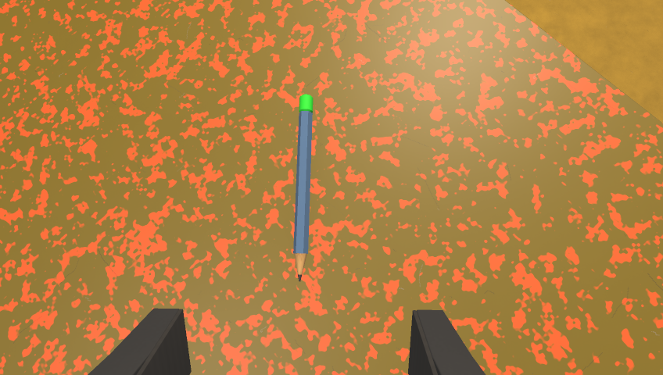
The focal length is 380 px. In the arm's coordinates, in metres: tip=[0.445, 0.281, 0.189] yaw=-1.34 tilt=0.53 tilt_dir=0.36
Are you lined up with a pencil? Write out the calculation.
Pencil: pixel (302, 183)
Going straight down, the gripper lands at: (330, 308)
Offset right in the picture: about -0.016 m
Offset up in the picture: about 0.068 m
Picture right, in the arm's axes = (cos(yaw), sin(yaw)) = (cos(-1.34), sin(-1.34)) = (0.229, -0.973)
Picture up, in the arm's axes = (-sin(yaw), cos(yaw)) = (0.973, 0.229)
Move = offset right * picture right + offset up * picture up = -0.016 * (0.229, -0.973) + 0.068 * (0.973, 0.229) = (0.062, 0.031) m
Target = tip + move = (0.445, 0.281) + (0.062, 0.031) = (0.507, 0.312) m
Distance to move = sqrt(0.062^2 + 0.031^2) = 0.069 m
Lined up (within 0.02 m)? 0.069 >= 0.02, so no
